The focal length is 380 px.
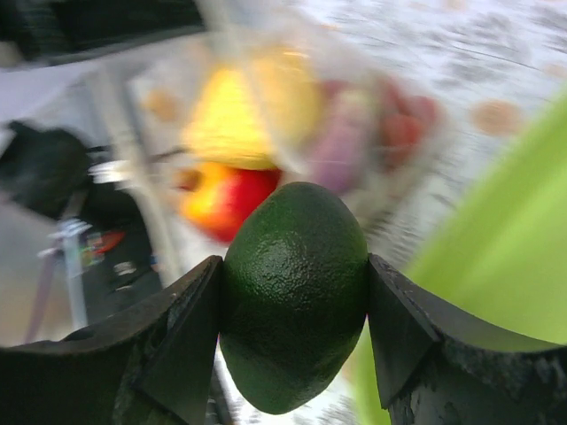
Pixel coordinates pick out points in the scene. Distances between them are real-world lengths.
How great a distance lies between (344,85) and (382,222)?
0.498 feet

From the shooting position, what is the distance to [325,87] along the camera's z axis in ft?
0.740

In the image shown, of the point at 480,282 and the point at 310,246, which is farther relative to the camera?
the point at 480,282

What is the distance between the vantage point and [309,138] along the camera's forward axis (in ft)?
0.688

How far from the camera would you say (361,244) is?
0.136 m

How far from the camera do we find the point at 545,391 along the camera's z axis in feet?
0.141

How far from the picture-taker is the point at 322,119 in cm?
21.8

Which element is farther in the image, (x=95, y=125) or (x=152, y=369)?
(x=95, y=125)

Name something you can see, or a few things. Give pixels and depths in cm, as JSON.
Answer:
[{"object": "dark green fruit", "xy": [292, 310], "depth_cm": 11.7}]

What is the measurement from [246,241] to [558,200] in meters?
0.286

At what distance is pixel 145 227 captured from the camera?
452 millimetres

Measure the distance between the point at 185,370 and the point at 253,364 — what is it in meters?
0.035

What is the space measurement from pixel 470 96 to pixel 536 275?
0.591 feet

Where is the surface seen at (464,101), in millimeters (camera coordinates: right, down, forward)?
(175, -108, 364)

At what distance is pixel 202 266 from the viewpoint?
128mm

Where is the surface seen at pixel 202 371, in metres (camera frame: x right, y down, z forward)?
(-0.023, 0.046, 0.111)

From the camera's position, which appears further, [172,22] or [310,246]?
[172,22]

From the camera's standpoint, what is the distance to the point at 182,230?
1.420ft
